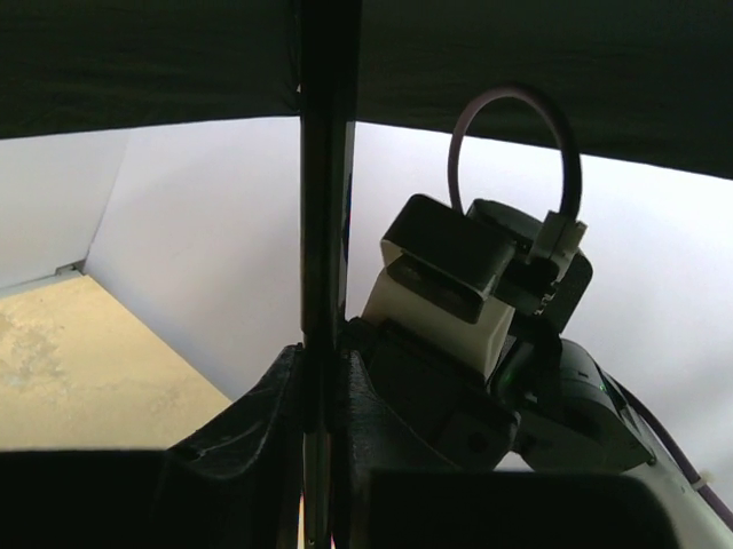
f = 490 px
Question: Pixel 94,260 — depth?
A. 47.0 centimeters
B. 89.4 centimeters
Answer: B. 89.4 centimeters

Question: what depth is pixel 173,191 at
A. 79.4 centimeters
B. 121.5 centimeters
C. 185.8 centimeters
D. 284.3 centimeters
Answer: A. 79.4 centimeters

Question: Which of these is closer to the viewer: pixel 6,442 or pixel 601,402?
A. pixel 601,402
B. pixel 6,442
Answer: A. pixel 601,402

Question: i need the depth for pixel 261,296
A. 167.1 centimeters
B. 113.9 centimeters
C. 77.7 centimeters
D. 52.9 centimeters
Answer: C. 77.7 centimeters

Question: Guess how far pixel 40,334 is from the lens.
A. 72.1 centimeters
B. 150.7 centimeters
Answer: A. 72.1 centimeters

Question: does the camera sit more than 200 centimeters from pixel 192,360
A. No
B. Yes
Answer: A. No

